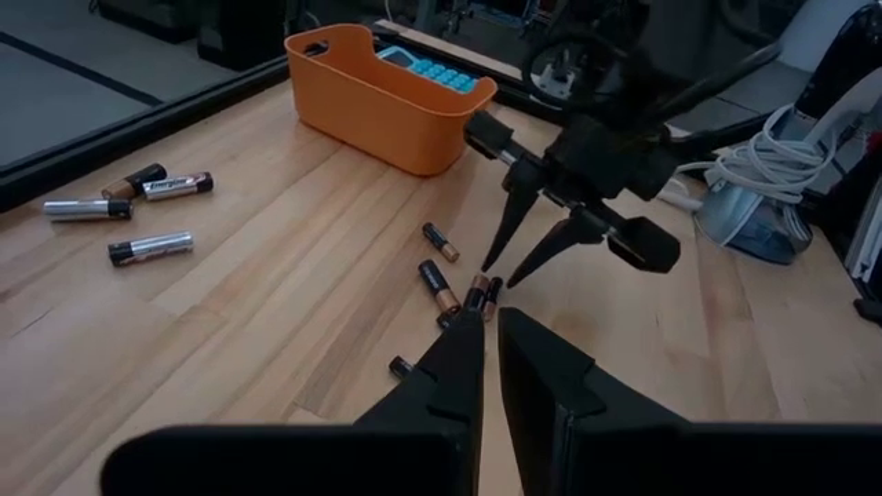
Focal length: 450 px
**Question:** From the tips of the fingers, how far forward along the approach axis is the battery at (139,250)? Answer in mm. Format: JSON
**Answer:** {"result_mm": 184}

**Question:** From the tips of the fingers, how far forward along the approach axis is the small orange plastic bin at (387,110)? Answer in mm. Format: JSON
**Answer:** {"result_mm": 344}

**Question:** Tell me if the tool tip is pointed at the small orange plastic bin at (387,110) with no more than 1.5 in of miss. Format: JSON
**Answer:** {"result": false}

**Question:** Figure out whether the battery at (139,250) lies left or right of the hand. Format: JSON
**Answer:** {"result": "left"}

